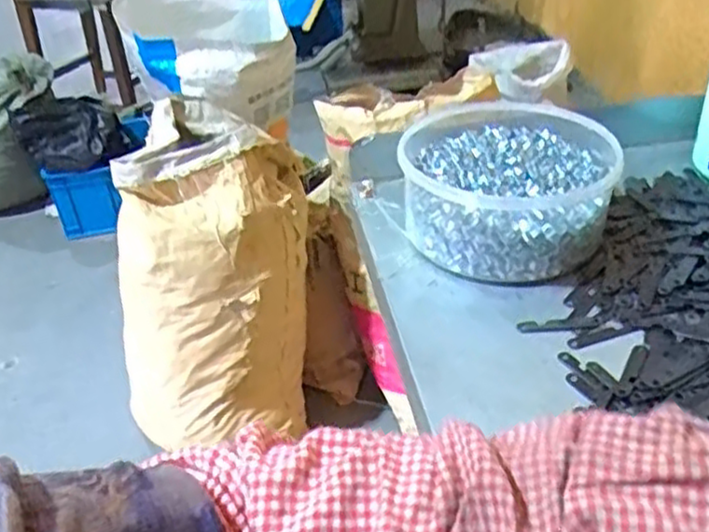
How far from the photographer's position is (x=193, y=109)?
1477 millimetres

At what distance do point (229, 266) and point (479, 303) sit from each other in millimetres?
776

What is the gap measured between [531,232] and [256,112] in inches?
50.16

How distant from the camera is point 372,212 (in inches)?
23.14

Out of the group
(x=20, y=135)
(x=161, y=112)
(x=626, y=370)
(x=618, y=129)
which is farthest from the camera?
(x=20, y=135)

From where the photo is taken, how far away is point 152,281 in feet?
4.033

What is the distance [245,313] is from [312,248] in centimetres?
36.4

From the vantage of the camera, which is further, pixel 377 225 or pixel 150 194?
pixel 150 194

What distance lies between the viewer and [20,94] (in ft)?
7.314

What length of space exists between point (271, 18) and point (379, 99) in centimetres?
31.9

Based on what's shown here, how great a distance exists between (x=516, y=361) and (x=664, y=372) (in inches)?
3.21

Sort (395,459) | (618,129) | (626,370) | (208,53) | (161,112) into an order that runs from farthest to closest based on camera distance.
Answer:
(208,53) → (161,112) → (618,129) → (626,370) → (395,459)

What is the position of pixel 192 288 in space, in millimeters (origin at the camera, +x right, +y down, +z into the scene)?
(-264, 37, 1223)

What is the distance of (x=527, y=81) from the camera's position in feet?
7.163

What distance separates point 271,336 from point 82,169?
1197mm

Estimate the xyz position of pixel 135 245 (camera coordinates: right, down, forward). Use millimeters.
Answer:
(-361, -35, 1237)

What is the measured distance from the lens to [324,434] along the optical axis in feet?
0.978

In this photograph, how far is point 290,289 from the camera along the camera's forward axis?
129.9cm

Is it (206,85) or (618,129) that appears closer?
(618,129)

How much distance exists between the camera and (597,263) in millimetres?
512

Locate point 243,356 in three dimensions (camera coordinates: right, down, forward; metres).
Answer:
(-0.190, 0.155, 1.287)

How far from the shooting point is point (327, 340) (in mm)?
1656

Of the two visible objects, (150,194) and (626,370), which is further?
(150,194)
